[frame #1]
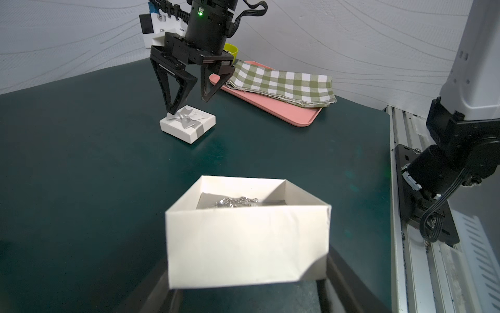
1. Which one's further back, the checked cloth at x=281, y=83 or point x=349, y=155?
The checked cloth at x=281, y=83, by depth.
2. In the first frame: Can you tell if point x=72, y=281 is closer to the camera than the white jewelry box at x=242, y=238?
No.
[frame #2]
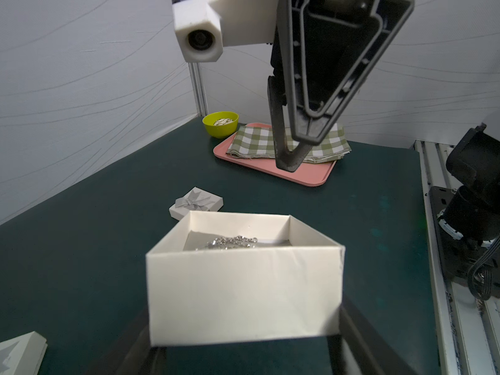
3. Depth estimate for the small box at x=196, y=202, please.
Maybe 39.7 cm.
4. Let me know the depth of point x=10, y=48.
It's 38.7 cm away.
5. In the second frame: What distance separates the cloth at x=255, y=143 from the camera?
That's 59.6 cm.
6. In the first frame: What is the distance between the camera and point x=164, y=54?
Its depth is about 23.5 cm.
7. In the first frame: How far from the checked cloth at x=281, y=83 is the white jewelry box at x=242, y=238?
It's about 51.6 cm.
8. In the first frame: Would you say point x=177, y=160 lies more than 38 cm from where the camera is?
No.
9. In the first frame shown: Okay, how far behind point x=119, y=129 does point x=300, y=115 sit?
10.6 cm farther.
